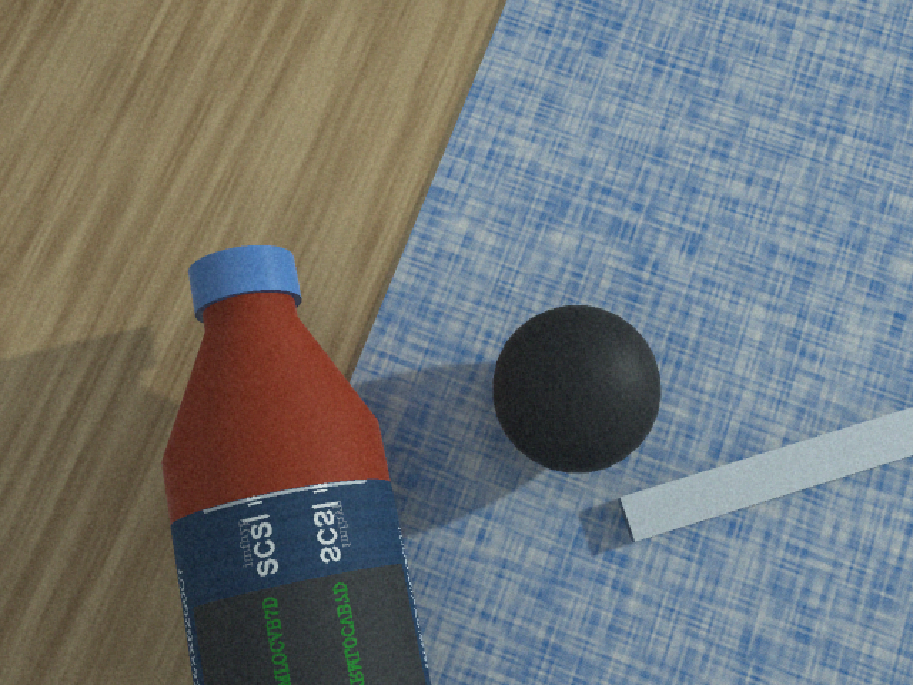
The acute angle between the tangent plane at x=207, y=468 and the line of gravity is 63°.
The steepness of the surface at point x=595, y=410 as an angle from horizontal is 25°.
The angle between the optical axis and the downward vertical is 14°.
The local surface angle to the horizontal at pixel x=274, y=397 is 29°.
